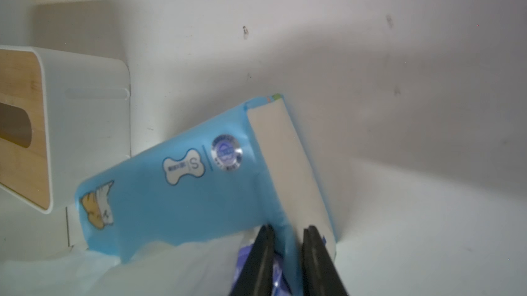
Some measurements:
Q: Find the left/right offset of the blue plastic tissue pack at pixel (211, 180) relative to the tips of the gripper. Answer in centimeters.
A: left 3.5 centimeters
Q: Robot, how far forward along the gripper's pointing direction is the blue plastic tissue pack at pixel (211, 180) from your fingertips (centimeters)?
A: 1.2 centimeters
